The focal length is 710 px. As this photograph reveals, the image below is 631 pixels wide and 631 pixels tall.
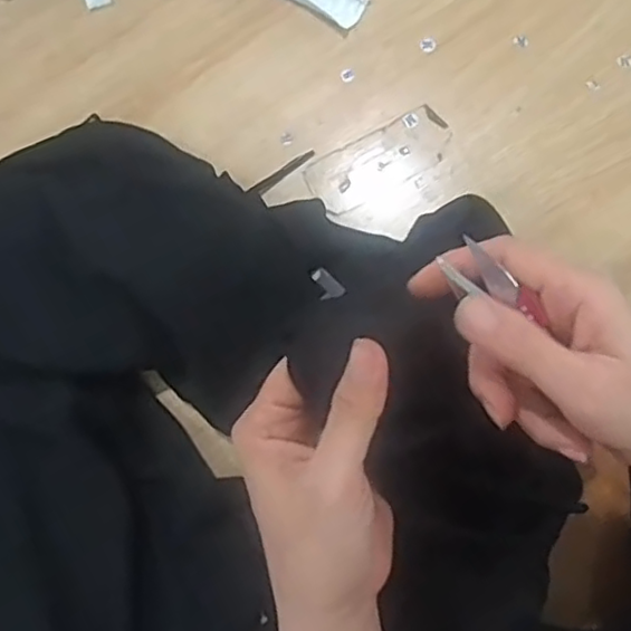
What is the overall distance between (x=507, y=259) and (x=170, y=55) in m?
0.387

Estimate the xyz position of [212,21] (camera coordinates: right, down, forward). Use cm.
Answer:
(-7.8, -23.6, 56.6)

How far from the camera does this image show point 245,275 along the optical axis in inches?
19.33

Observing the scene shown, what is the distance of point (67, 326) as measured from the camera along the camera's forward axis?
49.5 cm

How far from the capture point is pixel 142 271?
49.4 centimetres

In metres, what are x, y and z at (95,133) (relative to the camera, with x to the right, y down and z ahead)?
(-0.159, -0.139, 0.553)

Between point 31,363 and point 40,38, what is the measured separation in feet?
0.907

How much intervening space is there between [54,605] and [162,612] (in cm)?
6.6

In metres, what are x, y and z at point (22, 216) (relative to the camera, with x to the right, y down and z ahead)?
(-0.194, -0.071, 0.518)

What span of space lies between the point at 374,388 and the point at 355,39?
1.152ft

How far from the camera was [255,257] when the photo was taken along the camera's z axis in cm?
49.3

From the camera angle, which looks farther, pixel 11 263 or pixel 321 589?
pixel 11 263

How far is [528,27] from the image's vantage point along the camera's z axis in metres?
0.511

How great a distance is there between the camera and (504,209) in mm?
487

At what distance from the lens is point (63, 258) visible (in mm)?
503

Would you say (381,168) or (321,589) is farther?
(381,168)

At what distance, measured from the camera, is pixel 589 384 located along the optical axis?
0.853 feet

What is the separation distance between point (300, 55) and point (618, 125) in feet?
0.811

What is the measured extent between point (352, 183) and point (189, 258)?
127 mm

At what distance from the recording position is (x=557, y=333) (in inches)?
11.27
